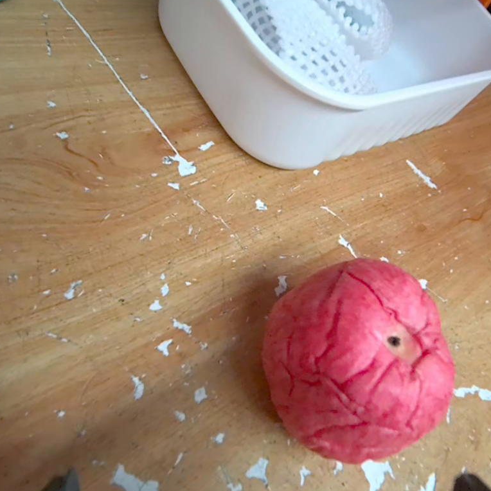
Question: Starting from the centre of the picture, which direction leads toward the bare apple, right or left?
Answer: Right

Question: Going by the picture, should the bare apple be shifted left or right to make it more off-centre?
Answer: Right

